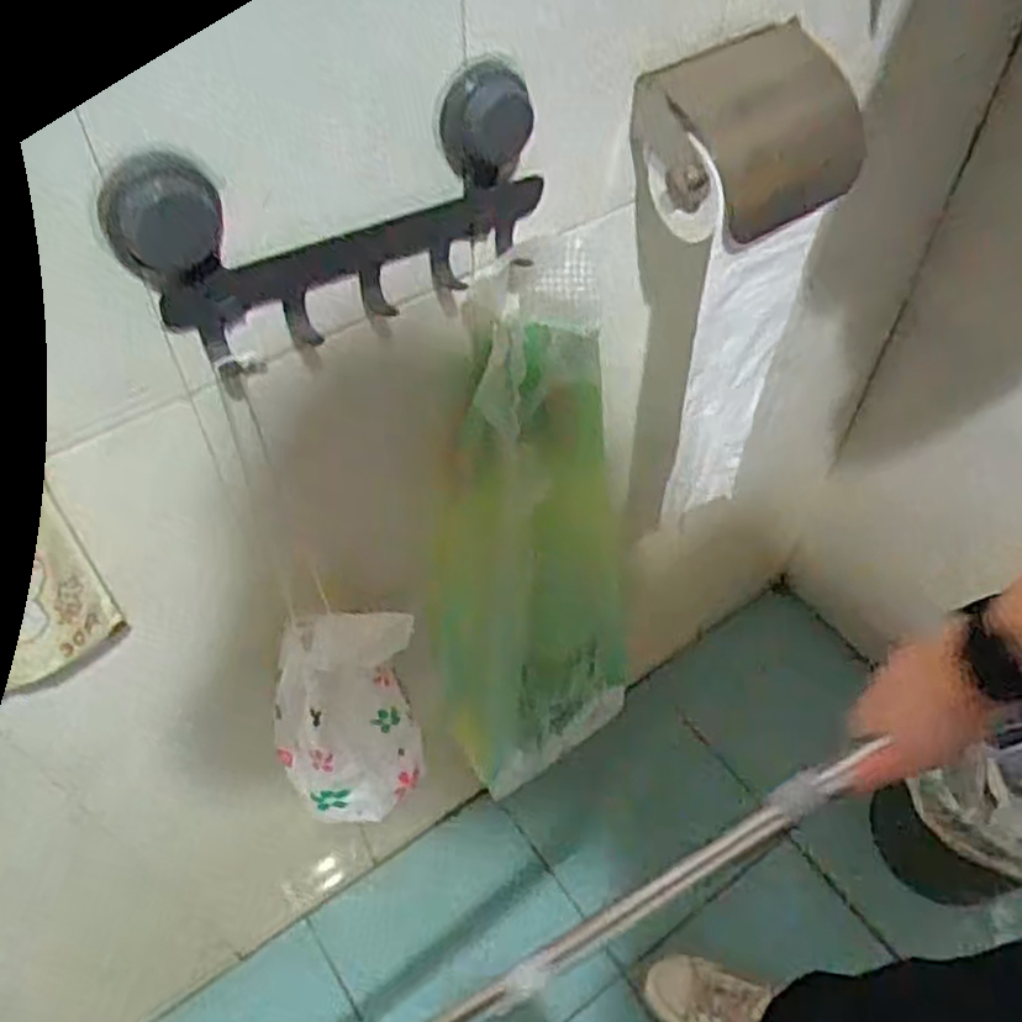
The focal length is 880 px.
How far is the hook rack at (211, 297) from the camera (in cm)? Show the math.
Opposite edges: (108, 245), (532, 129)
Physical size ≈ 24.2 cm
Size in the image = √((532 - 108)² + (245 - 129)²) = 440 px
Depth = focal length · physical size / size in the image = 880 · 24.2 / 440 = 48.4 cm
